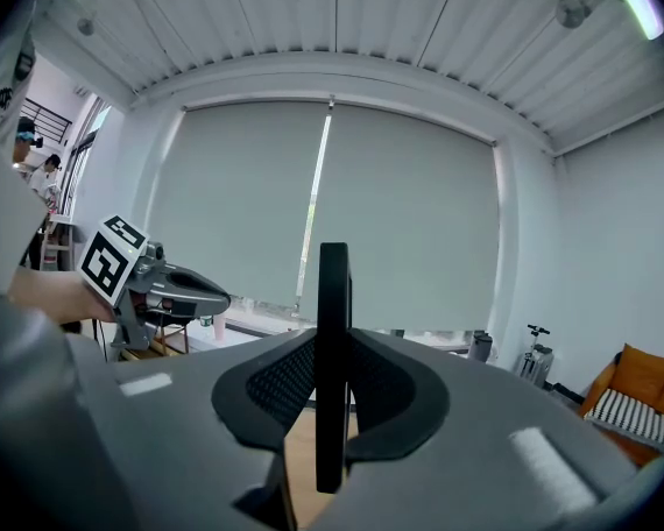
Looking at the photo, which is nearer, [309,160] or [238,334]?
[309,160]

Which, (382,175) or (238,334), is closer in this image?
(382,175)

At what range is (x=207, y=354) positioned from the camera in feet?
0.224

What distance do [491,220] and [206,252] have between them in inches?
101.54

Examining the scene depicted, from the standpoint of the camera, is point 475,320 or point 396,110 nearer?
point 396,110

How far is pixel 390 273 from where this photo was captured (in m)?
1.312

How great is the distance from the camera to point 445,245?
1.282 metres

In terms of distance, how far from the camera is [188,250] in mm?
1351

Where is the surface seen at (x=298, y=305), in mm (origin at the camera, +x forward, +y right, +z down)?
(1353, -258, 314)

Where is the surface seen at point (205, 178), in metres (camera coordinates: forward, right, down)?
(1.302, -1.173, -0.769)

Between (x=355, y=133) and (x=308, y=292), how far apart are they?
1381mm

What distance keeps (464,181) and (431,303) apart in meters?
1.128

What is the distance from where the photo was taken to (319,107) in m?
1.223

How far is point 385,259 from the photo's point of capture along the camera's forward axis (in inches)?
51.40

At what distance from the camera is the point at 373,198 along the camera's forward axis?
1275 millimetres

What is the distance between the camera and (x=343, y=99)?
117.9 cm

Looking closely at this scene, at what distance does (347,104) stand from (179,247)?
6.725 ft

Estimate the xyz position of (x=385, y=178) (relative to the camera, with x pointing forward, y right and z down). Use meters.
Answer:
(1.260, 0.423, -0.687)

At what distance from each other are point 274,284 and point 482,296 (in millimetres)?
1822

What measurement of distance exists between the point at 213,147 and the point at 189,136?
454 mm

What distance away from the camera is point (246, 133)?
4.133 ft
